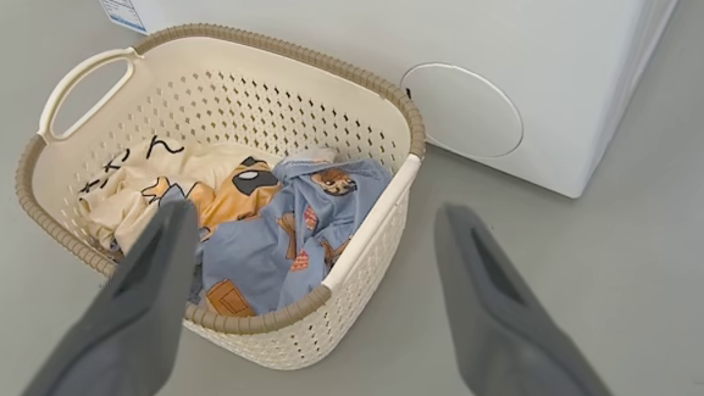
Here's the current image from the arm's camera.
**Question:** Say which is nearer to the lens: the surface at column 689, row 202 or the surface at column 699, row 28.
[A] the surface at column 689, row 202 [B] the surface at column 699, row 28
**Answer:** A

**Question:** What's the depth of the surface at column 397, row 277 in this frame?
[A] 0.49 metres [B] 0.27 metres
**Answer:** A

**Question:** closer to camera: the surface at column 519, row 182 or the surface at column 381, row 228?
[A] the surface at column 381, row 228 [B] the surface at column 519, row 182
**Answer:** A

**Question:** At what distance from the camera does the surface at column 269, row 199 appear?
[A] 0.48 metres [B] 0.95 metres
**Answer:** A

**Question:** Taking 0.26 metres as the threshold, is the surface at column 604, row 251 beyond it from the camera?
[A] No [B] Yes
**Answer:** B

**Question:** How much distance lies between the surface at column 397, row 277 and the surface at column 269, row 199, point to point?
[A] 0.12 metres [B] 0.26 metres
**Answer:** A

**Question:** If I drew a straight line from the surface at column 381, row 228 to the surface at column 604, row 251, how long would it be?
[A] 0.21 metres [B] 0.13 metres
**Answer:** A

